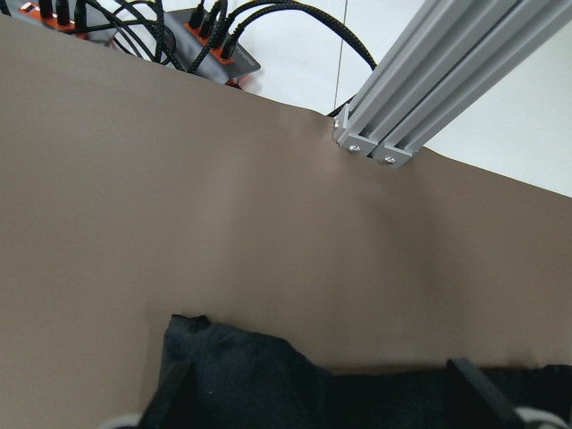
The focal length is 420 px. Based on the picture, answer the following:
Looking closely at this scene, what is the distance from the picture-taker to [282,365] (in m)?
0.241

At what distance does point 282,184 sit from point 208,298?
105mm

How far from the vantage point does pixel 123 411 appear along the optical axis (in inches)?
8.93

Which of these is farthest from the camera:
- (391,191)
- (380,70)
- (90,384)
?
(391,191)

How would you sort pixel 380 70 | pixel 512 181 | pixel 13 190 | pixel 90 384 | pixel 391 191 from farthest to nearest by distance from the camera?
pixel 512 181 → pixel 391 191 → pixel 380 70 → pixel 13 190 → pixel 90 384

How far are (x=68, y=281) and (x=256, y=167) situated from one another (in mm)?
149

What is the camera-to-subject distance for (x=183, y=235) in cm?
27.9

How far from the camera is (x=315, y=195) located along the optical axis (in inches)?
12.81

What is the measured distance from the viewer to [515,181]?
1.351 ft

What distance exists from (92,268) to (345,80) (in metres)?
0.350

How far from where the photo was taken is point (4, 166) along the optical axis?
25.8 cm

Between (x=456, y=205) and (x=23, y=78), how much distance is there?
13.93 inches

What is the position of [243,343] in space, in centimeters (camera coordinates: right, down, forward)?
(-2.4, 7.2, 23.6)

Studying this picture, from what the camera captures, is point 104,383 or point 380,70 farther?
point 380,70

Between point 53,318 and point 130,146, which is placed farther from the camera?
point 130,146

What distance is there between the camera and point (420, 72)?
26.4cm

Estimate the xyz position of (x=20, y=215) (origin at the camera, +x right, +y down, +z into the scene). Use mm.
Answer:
(-161, 0, 250)

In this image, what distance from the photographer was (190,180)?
296mm

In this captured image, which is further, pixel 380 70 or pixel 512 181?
pixel 512 181

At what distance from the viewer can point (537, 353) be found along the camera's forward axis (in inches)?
13.22

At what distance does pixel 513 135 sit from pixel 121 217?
489mm

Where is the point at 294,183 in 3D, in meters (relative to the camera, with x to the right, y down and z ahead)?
(0.006, -0.026, 0.324)

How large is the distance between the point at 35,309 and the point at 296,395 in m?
0.155
